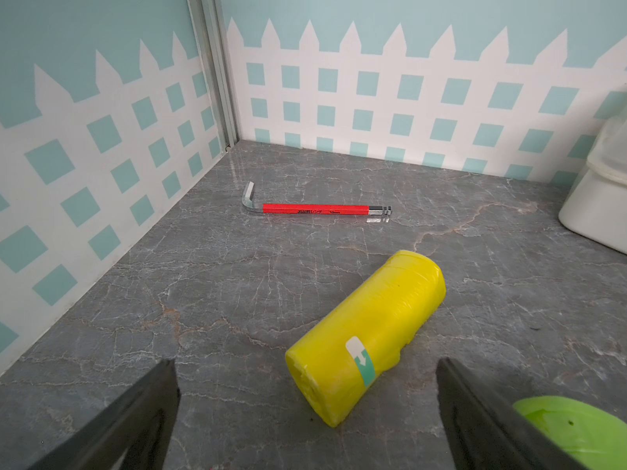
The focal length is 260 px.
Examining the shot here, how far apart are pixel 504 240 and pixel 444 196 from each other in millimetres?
84

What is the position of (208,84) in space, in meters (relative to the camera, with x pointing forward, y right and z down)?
(0.419, -0.172, -0.232)

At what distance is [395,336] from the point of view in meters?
0.18

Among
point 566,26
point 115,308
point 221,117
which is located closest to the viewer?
point 115,308

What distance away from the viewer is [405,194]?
349 mm

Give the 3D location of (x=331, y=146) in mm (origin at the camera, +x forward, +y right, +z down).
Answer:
(460, 30, -146)

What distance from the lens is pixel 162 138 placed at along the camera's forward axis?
13.89 inches

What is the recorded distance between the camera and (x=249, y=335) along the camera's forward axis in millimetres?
214

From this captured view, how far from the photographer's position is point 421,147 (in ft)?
1.39

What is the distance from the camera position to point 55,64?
0.731 ft

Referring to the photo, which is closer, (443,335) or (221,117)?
(443,335)

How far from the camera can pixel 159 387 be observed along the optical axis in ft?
0.27

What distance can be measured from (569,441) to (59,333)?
1.126 ft

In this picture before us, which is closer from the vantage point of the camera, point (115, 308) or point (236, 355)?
point (236, 355)

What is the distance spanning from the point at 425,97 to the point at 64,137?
0.43m

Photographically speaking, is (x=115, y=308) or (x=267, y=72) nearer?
(x=115, y=308)

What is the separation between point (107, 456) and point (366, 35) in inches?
17.38

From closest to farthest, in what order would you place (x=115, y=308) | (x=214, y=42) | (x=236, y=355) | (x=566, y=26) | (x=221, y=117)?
(x=236, y=355) < (x=115, y=308) < (x=566, y=26) < (x=214, y=42) < (x=221, y=117)

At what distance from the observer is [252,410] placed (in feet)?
0.59

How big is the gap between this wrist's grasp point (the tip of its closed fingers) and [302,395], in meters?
0.11

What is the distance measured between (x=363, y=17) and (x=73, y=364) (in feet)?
1.53

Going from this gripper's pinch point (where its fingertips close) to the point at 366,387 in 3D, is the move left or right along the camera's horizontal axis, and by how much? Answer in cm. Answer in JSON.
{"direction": "right", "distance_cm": 3.6}

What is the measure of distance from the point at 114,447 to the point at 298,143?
1.501 feet

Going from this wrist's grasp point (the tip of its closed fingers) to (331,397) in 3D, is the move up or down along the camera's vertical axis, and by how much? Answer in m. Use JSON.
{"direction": "down", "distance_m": 0.037}

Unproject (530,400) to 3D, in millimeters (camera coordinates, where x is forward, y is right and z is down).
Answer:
(163, 127, 91)

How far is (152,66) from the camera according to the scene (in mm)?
318

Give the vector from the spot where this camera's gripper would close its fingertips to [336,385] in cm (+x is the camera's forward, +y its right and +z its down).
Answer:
(5.6, 1.6, 3.2)
